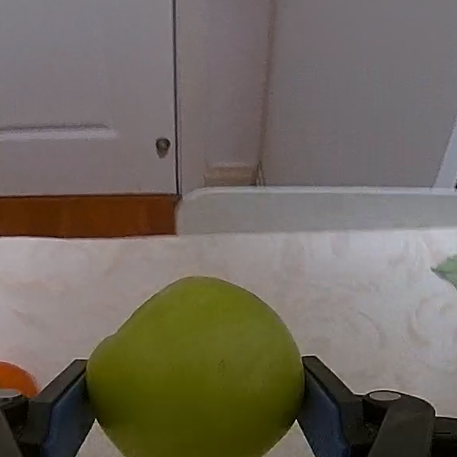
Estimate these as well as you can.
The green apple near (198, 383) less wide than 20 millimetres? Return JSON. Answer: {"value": false}
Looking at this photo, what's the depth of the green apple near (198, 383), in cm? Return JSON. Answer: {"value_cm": 11.8}
